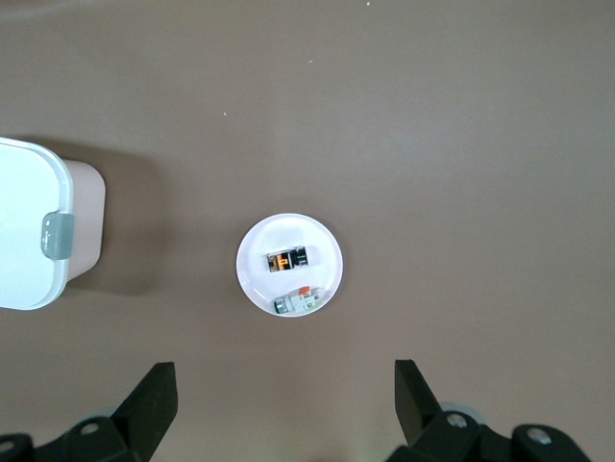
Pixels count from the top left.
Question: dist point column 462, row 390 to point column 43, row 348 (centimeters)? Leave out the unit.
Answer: 79.8

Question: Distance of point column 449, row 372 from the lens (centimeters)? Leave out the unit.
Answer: 68.5

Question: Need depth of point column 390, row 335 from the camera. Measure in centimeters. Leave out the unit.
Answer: 67.9

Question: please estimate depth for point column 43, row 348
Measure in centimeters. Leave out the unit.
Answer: 70.4

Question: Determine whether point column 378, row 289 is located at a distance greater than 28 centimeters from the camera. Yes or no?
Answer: yes

